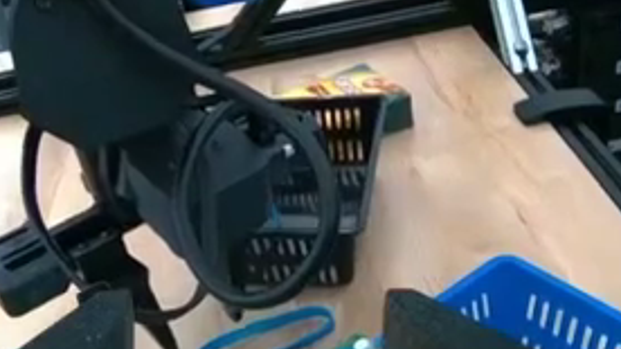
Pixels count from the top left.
Prompt: How far does the spot at pixel column 124, row 201 lie from the point of view of this shot?
Response: about 31.5 cm

Prompt: what depth is the spot at pixel column 595, row 111 at
Response: about 56.5 cm

Prompt: Tell which is farther away: the spot at pixel column 408, row 10 or the spot at pixel column 149, row 23.
Response: the spot at pixel column 408, row 10

Prompt: For the spot at pixel column 563, row 215 and the spot at pixel column 410, row 149, which is farther from the camera?
Response: the spot at pixel column 410, row 149

